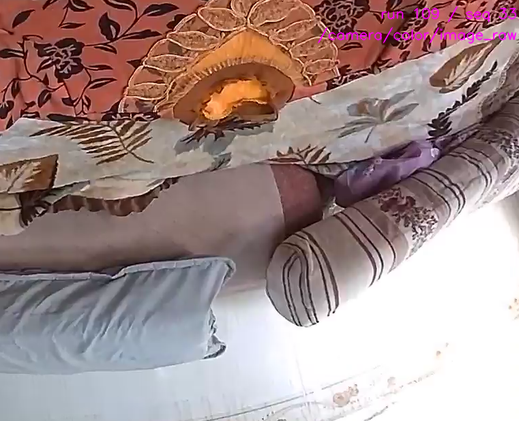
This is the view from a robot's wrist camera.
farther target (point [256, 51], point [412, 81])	point [412, 81]
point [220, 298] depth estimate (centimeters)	102.1
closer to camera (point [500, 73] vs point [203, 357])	point [500, 73]
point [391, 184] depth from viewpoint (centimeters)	79.0
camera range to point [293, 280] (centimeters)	68.8
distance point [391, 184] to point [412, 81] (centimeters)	21.3
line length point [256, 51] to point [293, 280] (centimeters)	38.1
